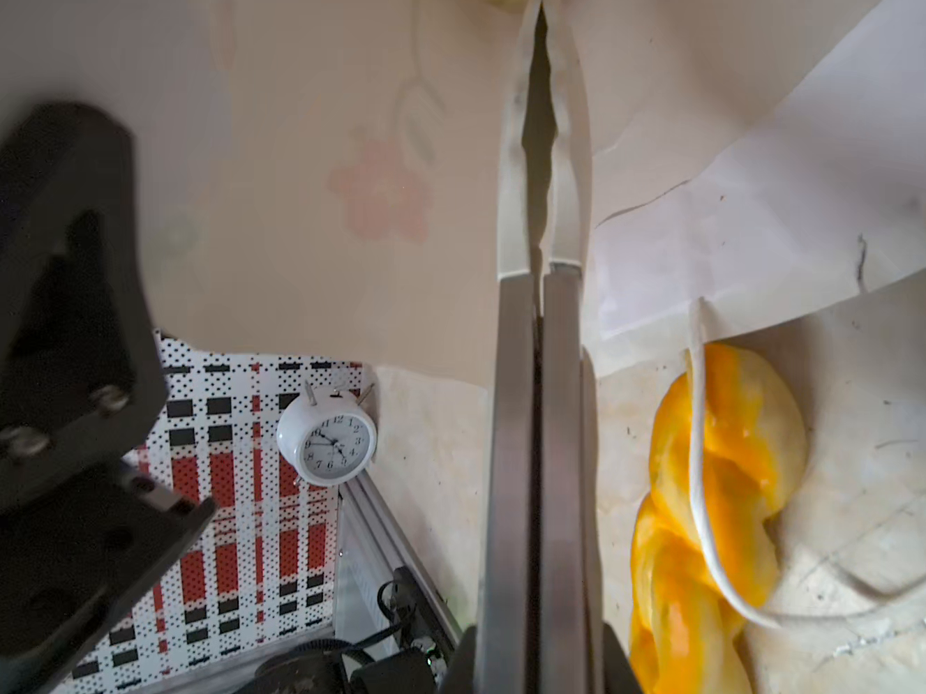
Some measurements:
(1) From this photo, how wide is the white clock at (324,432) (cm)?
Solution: Roughly 9.4 cm.
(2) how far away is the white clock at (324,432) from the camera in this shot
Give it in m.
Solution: Roughly 0.455 m.
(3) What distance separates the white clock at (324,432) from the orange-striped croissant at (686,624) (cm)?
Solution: Roughly 39.2 cm.
